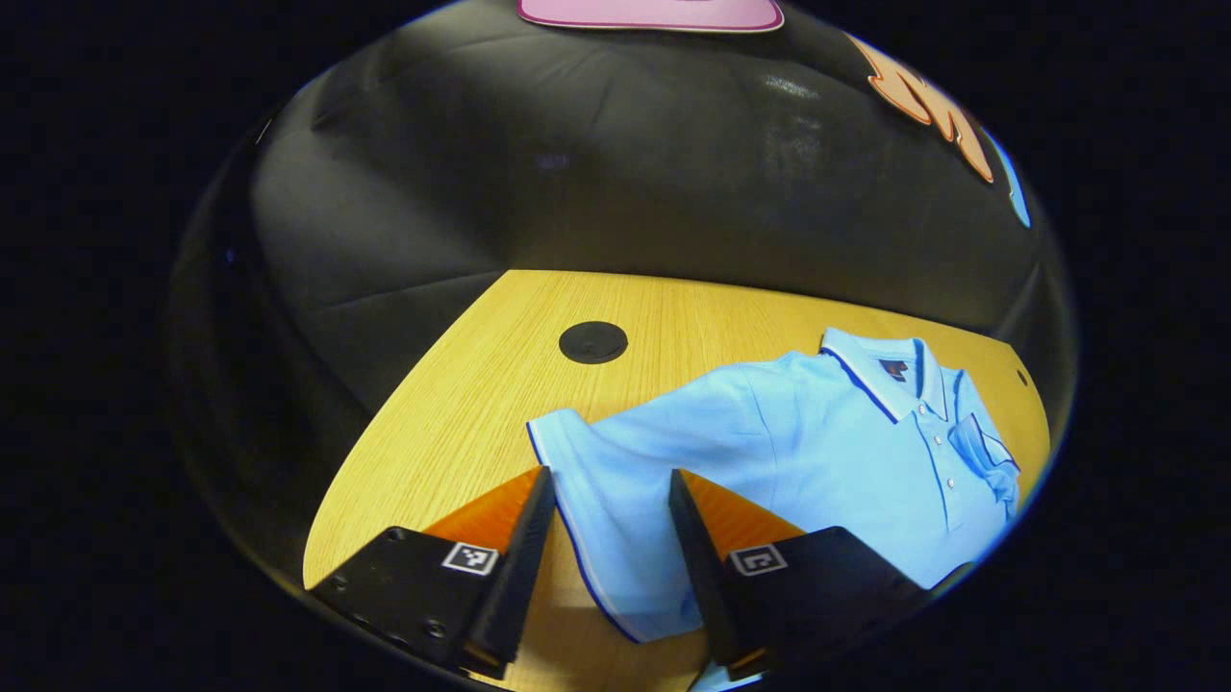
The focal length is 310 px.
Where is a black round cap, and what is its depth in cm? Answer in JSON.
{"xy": [593, 342], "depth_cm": 23.5}
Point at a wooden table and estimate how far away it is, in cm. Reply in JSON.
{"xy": [463, 414], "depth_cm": 17.4}
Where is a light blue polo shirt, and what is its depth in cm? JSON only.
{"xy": [826, 452], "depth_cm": 15.0}
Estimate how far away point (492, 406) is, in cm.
18.1
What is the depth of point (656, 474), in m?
0.15
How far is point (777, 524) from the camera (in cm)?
8.3
